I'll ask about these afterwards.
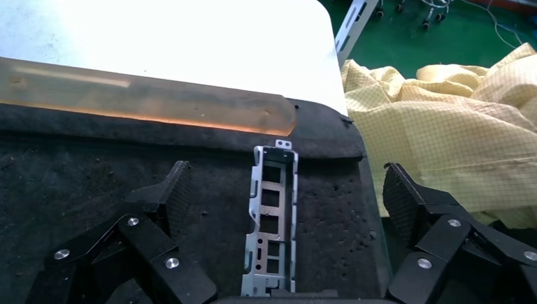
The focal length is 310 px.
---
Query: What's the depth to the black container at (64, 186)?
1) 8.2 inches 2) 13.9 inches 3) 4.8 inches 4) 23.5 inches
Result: 1) 8.2 inches
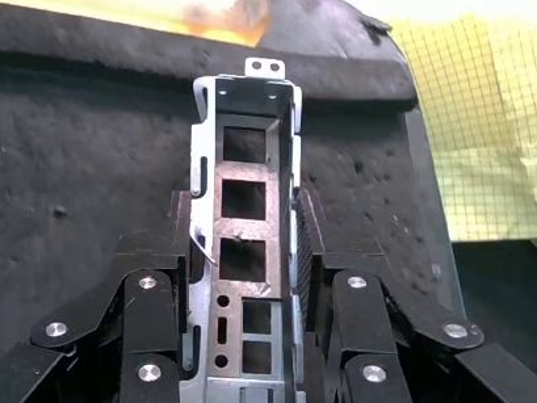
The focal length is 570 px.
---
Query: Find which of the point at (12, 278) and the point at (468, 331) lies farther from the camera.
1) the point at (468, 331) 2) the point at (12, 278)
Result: 2) the point at (12, 278)
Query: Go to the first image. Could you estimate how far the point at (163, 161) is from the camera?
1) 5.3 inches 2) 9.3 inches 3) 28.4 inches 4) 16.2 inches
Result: 2) 9.3 inches
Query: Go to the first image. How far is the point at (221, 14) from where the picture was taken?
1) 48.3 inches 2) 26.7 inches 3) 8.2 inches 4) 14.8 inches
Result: 4) 14.8 inches
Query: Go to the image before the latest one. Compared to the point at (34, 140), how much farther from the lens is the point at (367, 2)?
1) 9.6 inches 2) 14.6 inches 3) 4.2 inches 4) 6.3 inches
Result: 4) 6.3 inches
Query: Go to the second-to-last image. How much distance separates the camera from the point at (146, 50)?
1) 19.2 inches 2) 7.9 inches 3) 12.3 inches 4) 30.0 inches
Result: 3) 12.3 inches
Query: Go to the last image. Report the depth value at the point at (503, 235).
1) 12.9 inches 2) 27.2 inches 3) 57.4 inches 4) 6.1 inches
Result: 1) 12.9 inches
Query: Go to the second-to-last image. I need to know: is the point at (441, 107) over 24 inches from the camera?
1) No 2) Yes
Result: 1) No
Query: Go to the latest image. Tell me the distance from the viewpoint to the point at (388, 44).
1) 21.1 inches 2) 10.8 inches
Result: 2) 10.8 inches
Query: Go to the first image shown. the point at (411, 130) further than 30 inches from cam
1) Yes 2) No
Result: 2) No
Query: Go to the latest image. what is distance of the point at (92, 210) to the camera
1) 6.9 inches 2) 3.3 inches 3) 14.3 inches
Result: 1) 6.9 inches
